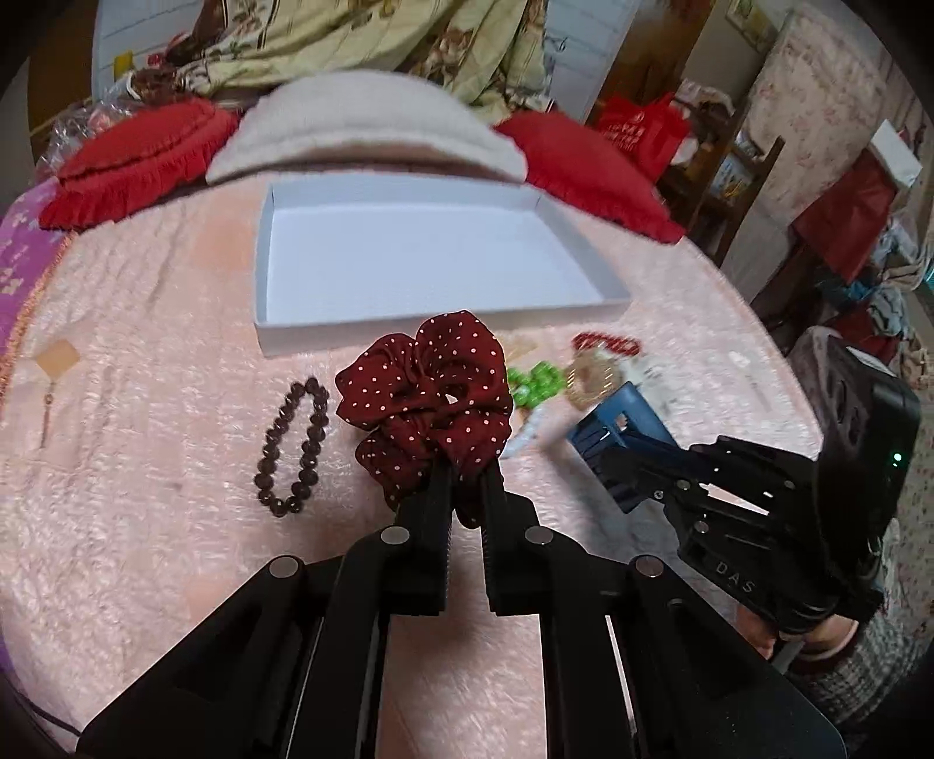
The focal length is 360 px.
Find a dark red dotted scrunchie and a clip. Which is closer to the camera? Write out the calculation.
Dark red dotted scrunchie: at (429, 403), depth ~ 13.2 cm
Clip: at (619, 423), depth ~ 19.1 cm
Comparison: 13.2 < 19.1
Closer: dark red dotted scrunchie
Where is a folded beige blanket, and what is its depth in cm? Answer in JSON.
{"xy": [365, 125], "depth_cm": 34.6}
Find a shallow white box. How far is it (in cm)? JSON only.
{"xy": [420, 257], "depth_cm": 31.5}
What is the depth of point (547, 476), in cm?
22.7
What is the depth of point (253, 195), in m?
0.309
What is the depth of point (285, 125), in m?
0.317
